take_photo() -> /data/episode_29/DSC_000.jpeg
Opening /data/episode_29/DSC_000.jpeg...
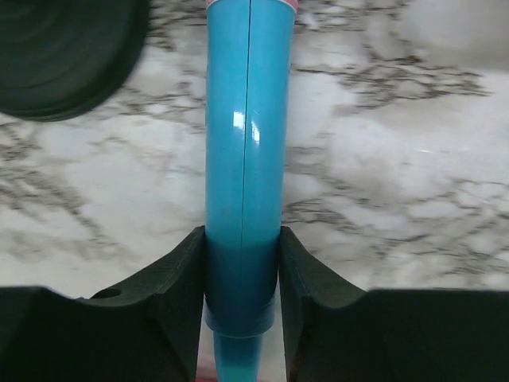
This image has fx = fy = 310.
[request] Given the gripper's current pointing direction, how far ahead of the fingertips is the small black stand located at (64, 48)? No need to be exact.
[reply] roughly 2 inches
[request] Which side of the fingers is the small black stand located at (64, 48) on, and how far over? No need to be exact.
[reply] left: 3 inches
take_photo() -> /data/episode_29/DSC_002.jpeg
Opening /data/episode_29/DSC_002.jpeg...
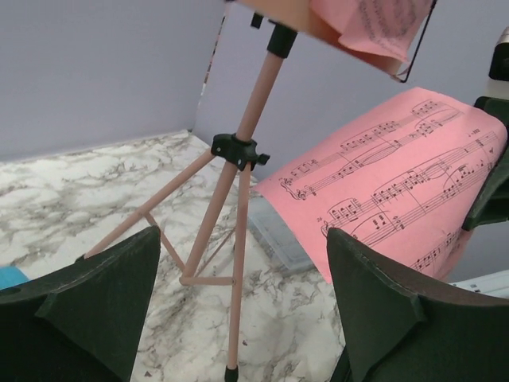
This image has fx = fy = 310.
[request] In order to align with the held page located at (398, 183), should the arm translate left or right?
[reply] right
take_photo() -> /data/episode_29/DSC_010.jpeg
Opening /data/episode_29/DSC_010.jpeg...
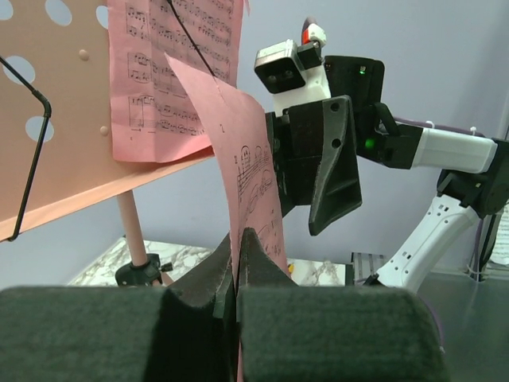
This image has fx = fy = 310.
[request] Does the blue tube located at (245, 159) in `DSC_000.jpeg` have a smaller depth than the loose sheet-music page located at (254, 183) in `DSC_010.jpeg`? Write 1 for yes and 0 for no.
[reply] 1
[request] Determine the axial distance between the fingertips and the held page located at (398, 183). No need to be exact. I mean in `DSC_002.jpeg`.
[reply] roughly 3 inches
